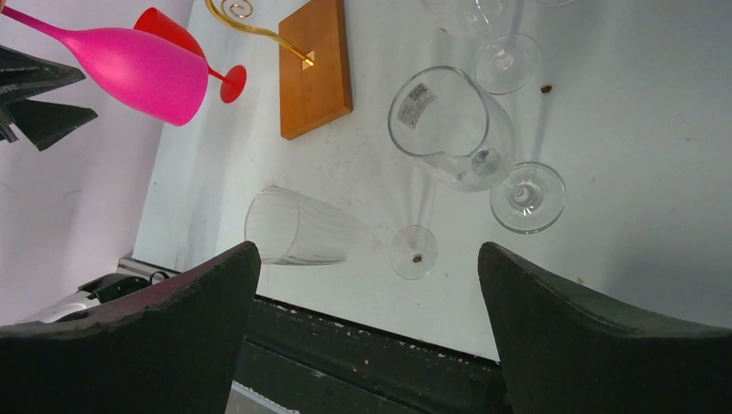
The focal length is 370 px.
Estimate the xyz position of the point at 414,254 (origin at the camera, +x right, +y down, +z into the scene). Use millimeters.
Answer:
(50, 52, 410)

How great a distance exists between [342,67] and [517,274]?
0.458 meters

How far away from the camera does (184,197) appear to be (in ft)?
2.314

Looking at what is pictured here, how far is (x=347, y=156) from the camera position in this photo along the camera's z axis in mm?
494

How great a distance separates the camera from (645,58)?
1.061ft

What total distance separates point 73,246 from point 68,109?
39.1cm

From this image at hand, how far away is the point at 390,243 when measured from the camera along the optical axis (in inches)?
16.96

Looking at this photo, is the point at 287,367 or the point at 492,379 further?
the point at 287,367

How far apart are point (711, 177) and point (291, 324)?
0.455m

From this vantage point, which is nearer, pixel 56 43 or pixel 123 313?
pixel 123 313

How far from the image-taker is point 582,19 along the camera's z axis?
360 millimetres

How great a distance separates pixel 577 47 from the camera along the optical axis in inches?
14.07

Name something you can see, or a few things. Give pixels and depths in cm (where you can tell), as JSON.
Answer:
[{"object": "ribbed flute", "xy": [297, 228], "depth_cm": 23.4}, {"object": "round wine glass", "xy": [453, 129]}]

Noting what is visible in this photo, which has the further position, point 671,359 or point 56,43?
point 56,43

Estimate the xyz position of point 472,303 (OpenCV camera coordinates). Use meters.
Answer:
(0.102, 0.094, 0.365)

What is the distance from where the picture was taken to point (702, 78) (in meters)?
0.299

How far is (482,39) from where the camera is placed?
0.417 metres

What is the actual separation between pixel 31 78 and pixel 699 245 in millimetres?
645
